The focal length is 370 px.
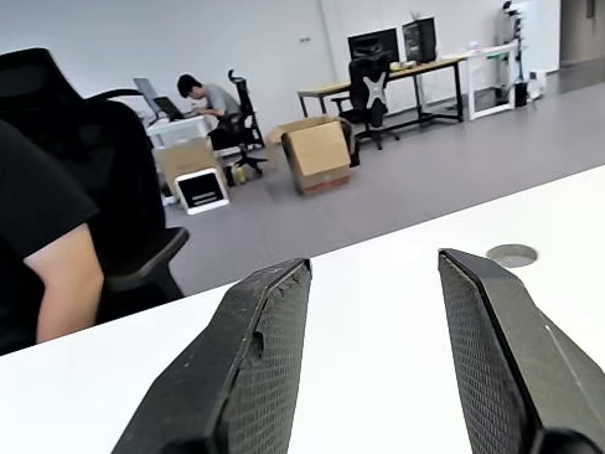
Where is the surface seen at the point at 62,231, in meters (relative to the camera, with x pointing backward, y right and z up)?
(-0.658, -0.384, -0.009)

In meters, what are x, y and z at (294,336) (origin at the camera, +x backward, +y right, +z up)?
(-0.084, -0.002, -0.025)

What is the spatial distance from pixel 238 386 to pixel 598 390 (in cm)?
5.4

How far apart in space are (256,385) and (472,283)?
1.81 inches

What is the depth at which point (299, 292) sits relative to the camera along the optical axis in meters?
0.090

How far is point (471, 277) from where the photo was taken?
0.074 metres

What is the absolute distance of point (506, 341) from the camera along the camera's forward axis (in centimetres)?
5.7

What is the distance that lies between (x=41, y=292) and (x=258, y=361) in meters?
0.787

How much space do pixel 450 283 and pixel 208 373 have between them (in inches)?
2.29

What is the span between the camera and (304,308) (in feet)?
0.308

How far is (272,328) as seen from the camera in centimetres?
7.2

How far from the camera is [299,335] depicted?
0.289ft

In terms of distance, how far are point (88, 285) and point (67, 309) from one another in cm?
4.8

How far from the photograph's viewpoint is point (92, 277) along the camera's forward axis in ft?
2.297

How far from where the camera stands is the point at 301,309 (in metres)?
0.091

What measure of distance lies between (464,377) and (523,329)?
23 millimetres

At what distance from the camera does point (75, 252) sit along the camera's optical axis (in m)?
0.675

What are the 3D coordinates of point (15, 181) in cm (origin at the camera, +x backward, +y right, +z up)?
(-63.5, -43.6, 6.7)
